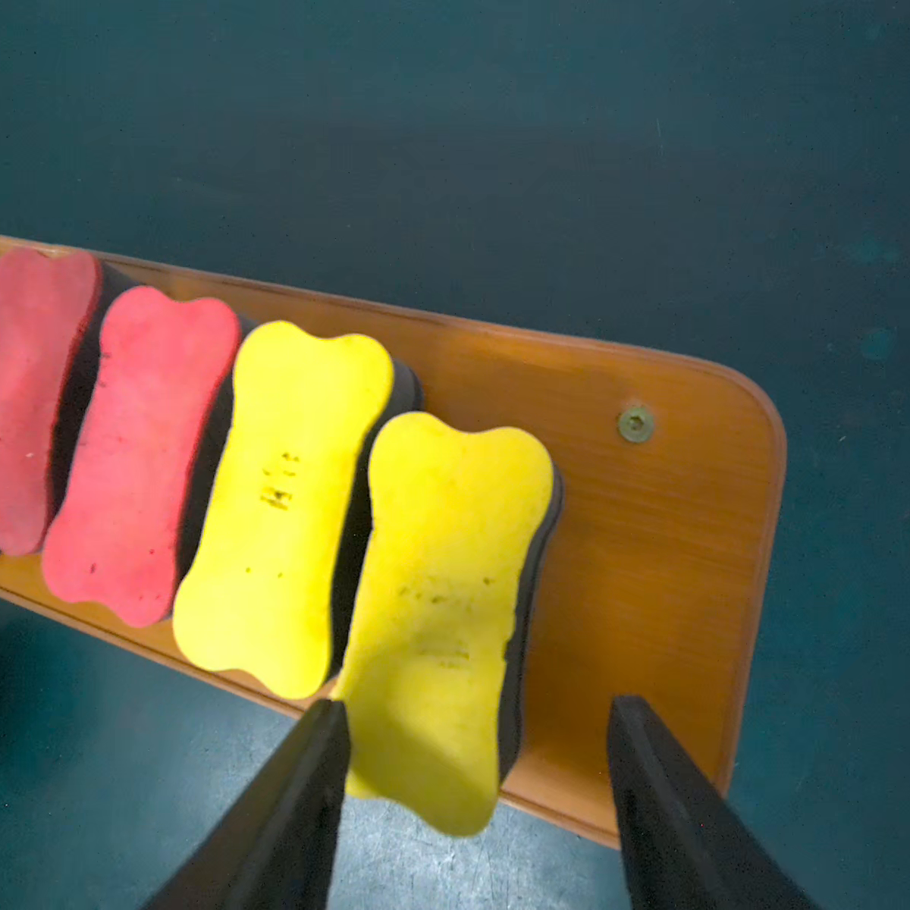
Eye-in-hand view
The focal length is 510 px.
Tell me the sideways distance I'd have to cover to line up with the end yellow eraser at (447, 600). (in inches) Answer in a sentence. Centering the tool tip on the end yellow eraser at (447, 600) calls for a sideways translation of 0.3 inches to the left.
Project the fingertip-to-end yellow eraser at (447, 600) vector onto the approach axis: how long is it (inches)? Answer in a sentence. The fingertips would draw even with the end yellow eraser at (447, 600) after a forward move of 0.5 inches.
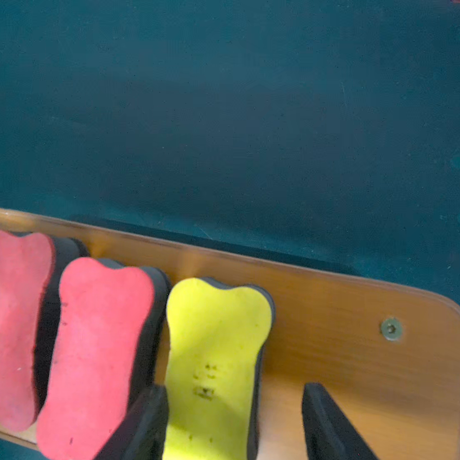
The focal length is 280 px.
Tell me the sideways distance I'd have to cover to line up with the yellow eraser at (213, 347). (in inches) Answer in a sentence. Centering the tool tip on the yellow eraser at (213, 347) calls for a sideways translation of 0.3 inches to the left.
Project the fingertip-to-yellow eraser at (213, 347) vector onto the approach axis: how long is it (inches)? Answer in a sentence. The fingertips would draw even with the yellow eraser at (213, 347) after a forward move of 0.5 inches.
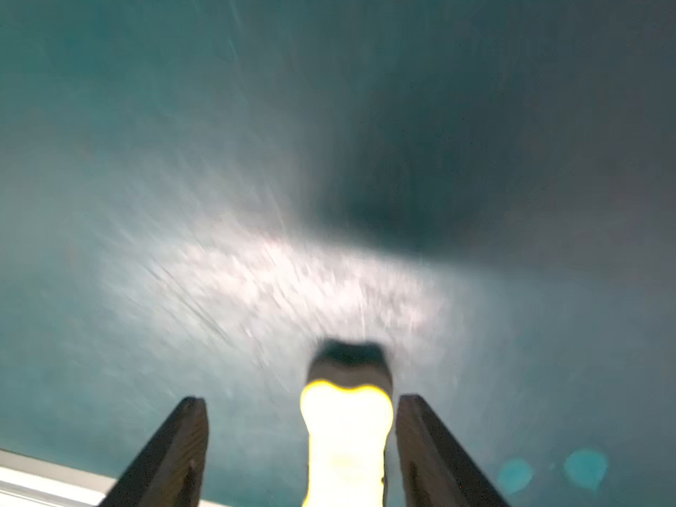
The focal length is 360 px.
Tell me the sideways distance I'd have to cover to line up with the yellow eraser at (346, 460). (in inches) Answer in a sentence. Centering the tool tip on the yellow eraser at (346, 460) calls for a sideways translation of 0.8 inches to the right.
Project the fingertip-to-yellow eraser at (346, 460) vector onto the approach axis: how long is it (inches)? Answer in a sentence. The fingertips would draw even with the yellow eraser at (346, 460) after a forward move of 1.3 inches.
